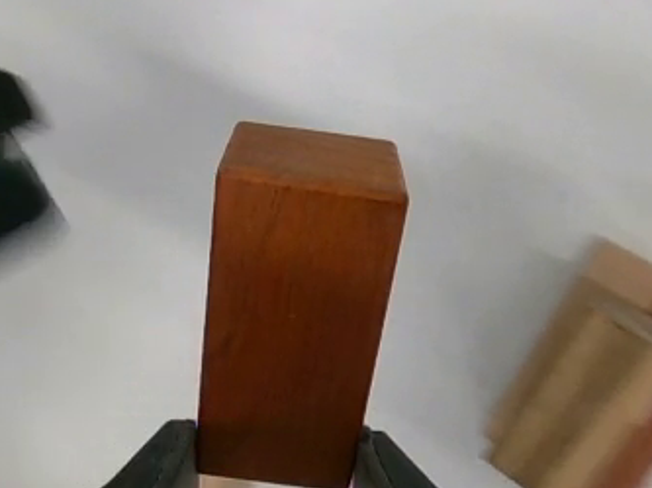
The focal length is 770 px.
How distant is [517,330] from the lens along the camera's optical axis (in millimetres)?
315

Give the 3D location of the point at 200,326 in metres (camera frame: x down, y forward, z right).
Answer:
(0.044, 0.403, -0.066)

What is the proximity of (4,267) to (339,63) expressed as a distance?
26.8 centimetres

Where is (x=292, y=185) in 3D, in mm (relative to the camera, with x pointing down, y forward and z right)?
(-9, 122, -5)

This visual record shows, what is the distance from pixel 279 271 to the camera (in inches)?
5.03

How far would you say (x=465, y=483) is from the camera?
0.325 m

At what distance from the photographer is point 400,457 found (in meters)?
0.120

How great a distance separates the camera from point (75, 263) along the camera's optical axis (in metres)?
0.453

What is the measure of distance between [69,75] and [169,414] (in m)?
0.205

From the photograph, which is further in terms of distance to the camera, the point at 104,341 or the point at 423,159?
the point at 104,341

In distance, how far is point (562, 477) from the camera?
232 millimetres

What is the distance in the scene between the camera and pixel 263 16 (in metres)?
0.381

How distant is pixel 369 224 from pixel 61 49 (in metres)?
0.385

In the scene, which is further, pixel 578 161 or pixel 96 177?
pixel 96 177

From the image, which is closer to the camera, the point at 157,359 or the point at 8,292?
the point at 157,359

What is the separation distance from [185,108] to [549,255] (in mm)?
203

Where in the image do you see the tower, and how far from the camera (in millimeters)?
(615, 385), 225 millimeters

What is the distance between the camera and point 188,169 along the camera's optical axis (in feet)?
1.333
